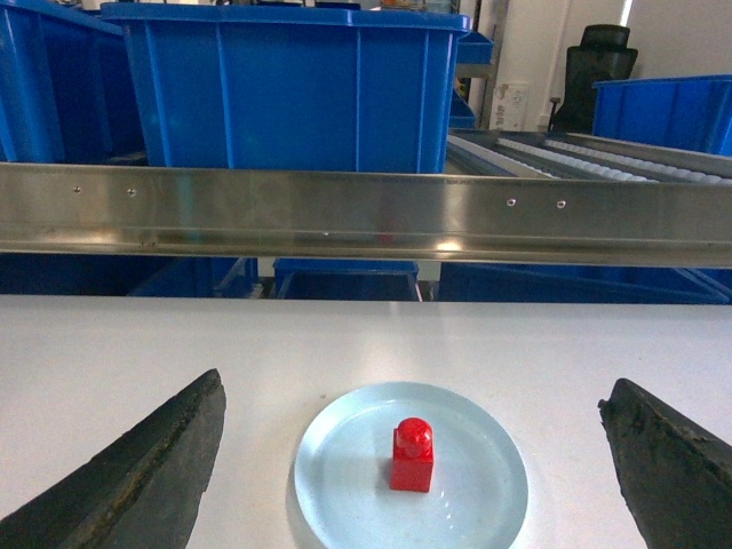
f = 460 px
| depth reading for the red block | 345 millimetres |
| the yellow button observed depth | yellow button not found |
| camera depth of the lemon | can't see any lemon |
